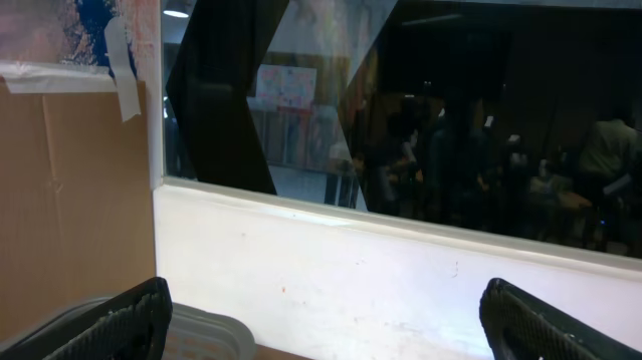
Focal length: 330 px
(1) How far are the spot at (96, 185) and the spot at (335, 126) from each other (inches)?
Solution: 19.1 inches
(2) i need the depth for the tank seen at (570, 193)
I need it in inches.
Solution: tank not visible
